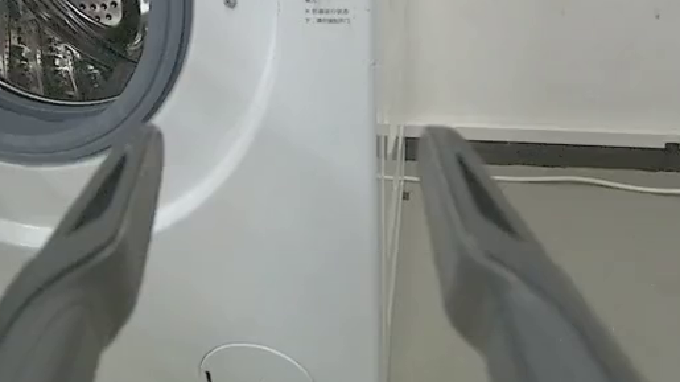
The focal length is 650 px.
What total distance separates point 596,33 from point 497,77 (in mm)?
147

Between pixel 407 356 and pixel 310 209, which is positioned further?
pixel 407 356

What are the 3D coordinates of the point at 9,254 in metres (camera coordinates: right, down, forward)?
(-0.304, 0.059, 0.584)

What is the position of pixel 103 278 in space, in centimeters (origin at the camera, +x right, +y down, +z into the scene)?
(-3.2, 1.2, 8.6)

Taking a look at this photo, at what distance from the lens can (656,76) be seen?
0.96 meters

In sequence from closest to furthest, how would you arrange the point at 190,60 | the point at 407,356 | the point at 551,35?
the point at 190,60 → the point at 407,356 → the point at 551,35

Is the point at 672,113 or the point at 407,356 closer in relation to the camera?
the point at 407,356

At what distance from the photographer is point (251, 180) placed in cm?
49.3

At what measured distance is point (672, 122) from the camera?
99.4 centimetres

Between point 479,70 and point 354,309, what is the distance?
1.820 feet

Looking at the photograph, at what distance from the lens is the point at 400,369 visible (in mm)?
762

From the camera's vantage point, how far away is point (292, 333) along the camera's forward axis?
1.915ft

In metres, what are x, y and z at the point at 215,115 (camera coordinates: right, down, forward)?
(-0.094, -0.057, 0.486)

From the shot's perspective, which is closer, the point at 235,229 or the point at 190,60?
the point at 190,60

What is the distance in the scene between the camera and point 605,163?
3.422ft

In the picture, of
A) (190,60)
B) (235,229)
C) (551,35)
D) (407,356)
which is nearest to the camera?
(190,60)

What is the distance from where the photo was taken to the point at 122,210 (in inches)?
3.66

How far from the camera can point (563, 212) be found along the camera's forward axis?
98.2 centimetres

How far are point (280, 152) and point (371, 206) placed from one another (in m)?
0.08

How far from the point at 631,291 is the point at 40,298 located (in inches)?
34.31

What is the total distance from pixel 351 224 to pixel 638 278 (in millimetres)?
521

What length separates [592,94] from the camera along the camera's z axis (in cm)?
98.7
